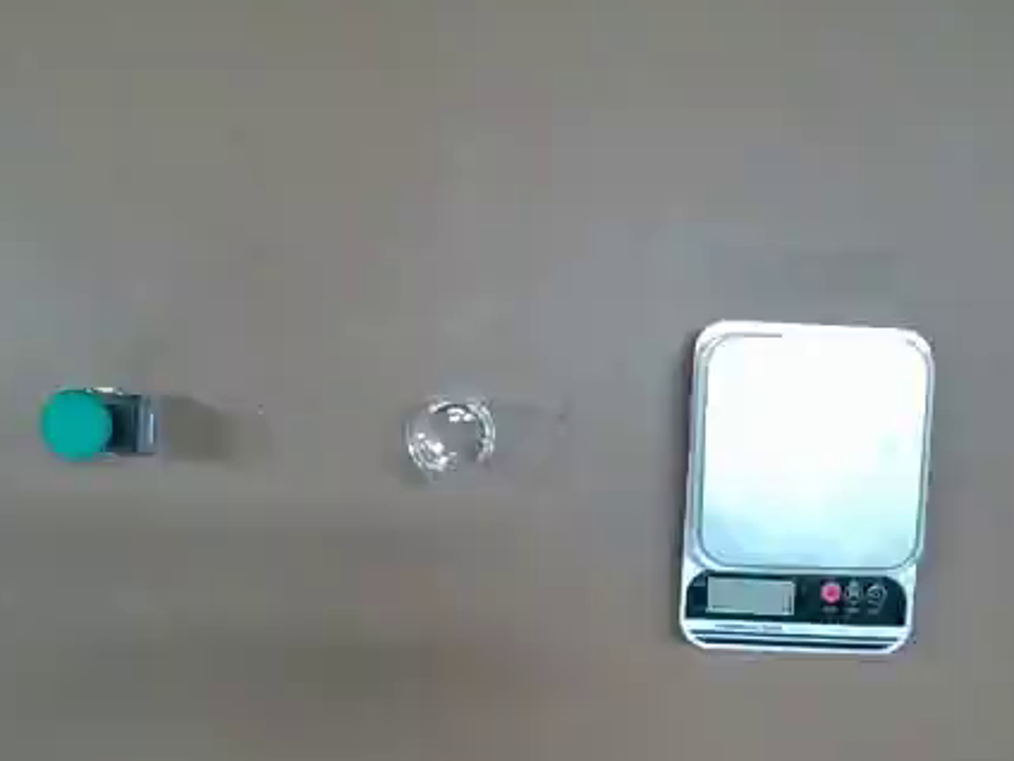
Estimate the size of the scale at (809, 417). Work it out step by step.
Actual size ≈ 20.2 cm
Edges: (796, 652), (815, 325)
Size in pixels = √((815 - 796)² + (652 - 325)²) = 328 px
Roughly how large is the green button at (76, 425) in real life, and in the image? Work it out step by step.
Actual size ≈ 3.8 cm
Edges: (41, 425), (111, 425)
Size in pixels = 111 - 41 = 70 px
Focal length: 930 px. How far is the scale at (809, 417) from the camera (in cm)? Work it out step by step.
Depth = focal length · actual size / size in pixels = 930 · 20.2 / 328 = 57.3 cm
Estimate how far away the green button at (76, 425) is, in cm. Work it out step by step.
Depth = focal length · actual size / size in pixels = 930 · 3.8 / 70 = 50.5 cm
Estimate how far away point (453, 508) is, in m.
0.588
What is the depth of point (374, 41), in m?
0.559
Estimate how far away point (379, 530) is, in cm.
58.9
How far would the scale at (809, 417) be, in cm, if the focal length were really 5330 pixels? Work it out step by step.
Depth = focal length · actual size / size in pixels = 5330 · 20.2 / 328 = 328.2 cm
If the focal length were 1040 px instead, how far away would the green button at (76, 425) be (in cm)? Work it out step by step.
Depth = focal length · actual size / size in pixels = 1040 · 3.8 / 70 = 56.5 cm
